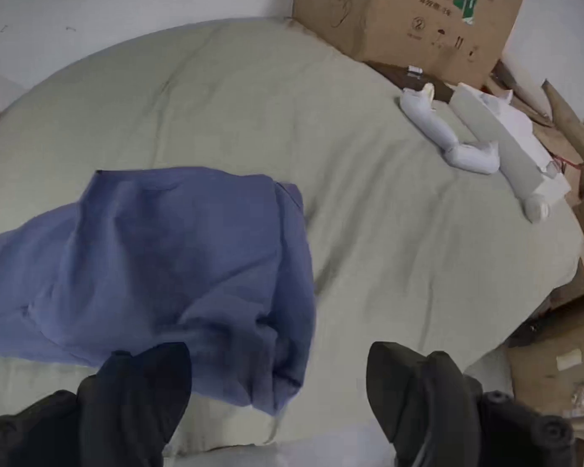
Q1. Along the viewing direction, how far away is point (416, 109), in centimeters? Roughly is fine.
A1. 33 centimeters or so.

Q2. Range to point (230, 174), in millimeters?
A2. I'd say 215 millimeters.

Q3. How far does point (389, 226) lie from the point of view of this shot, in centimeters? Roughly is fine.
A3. Around 22 centimeters.

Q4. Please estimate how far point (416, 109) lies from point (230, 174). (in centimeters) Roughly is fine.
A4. approx 33 centimeters

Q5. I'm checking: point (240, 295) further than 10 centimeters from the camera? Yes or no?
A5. Yes.

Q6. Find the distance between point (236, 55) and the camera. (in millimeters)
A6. That's 406 millimeters.

